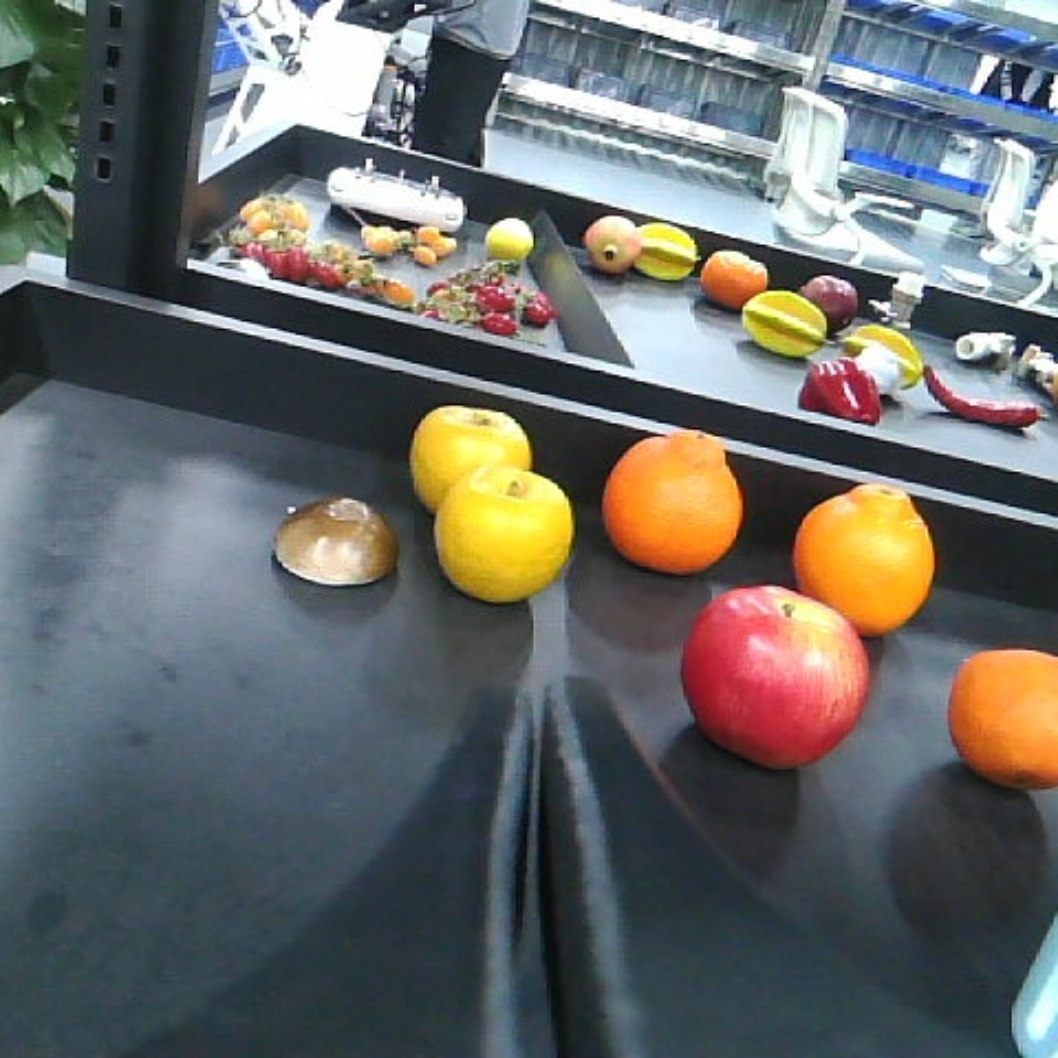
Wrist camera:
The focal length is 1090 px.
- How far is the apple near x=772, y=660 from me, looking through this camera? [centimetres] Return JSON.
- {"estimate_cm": 53.5}
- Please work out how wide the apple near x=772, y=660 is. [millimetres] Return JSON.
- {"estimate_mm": 93}
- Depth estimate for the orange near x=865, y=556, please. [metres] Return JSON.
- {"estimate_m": 0.696}
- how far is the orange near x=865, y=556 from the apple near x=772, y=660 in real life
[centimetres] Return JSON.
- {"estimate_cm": 19.1}
